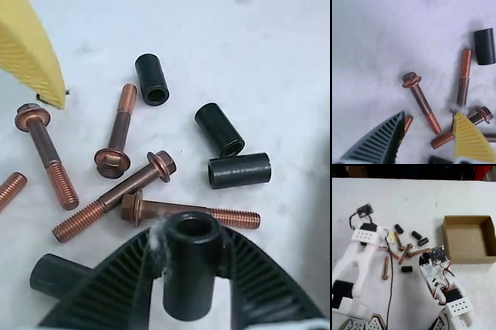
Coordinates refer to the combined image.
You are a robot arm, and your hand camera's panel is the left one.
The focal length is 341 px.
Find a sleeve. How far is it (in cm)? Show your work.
Position in the image: (189, 265)
Opposite edges: (157, 274), (230, 254)
Span in pixels = √((230 − 157)² + (274 − 254)²) = 76 px
True span ≈ 2.8 cm
Depth = focal length × true span / span in pixels = 341 × 2.8 / 76 = 12.6 cm
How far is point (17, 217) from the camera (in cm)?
19.5
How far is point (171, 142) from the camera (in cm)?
22.7
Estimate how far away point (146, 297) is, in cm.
10.6
